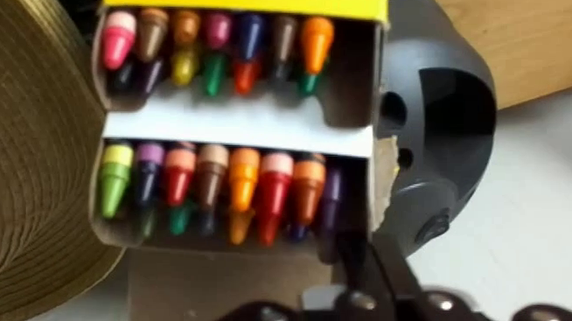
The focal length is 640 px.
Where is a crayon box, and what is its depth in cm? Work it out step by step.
Pixel: (237, 45)
Opposite edges: (91, 67), (379, 71)
Apparent span = √((379 − 91)² + (71 − 67)²) = 288 px
Real span ≈ 7.0 cm
Distance = focal length × real span ÷ apparent span = 640 × 7.0 ÷ 288 = 15.6 cm
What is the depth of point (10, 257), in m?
0.291
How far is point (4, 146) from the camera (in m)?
0.238
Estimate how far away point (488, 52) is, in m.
0.379
